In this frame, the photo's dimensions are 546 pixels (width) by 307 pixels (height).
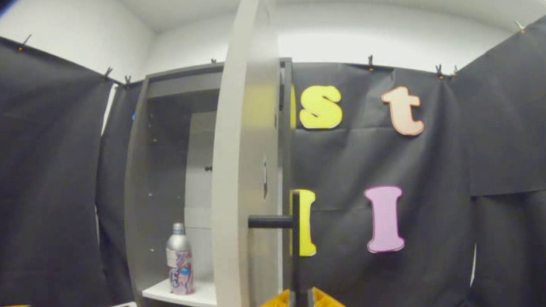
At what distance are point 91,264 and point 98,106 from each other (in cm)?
77.4

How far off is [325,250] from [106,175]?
1.026 metres

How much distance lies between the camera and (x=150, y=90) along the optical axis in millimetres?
411

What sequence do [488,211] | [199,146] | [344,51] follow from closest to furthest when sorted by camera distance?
[199,146]
[488,211]
[344,51]

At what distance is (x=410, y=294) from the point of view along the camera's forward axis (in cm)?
68.3

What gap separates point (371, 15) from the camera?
1.294 m

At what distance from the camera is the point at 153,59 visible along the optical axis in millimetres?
1591

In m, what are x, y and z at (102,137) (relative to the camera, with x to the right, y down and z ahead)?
(-0.844, -0.132, 1.028)

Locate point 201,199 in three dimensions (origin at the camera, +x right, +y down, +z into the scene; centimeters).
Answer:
(-13.3, 9.2, 43.6)

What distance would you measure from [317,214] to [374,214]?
21.1cm

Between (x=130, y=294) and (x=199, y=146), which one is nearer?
(x=199, y=146)

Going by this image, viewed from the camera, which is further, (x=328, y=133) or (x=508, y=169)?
(x=328, y=133)

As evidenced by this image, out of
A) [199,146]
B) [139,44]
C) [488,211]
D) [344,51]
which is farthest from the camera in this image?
[139,44]

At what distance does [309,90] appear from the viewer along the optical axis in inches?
41.40

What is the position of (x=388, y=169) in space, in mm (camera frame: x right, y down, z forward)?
(441, 57, 878)

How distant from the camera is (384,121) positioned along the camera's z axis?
3.105ft

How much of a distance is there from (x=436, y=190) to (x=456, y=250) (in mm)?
286

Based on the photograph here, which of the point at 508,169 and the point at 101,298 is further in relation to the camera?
the point at 101,298

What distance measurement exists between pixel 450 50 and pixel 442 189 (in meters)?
0.962

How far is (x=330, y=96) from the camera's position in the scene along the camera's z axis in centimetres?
102.7

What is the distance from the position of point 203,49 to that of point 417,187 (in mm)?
1584

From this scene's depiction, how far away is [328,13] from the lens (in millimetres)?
1400

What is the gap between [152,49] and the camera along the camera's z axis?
163.0 cm
